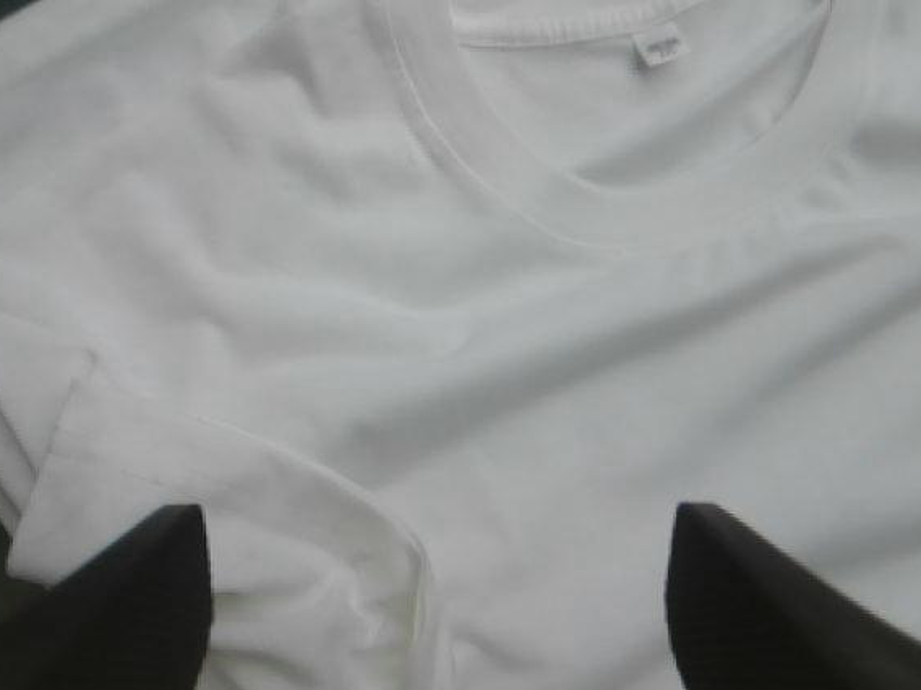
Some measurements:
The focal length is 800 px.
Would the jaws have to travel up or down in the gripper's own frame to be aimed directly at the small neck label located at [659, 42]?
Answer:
It's up.
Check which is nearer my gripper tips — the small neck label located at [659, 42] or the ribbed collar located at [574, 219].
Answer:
It's the ribbed collar.
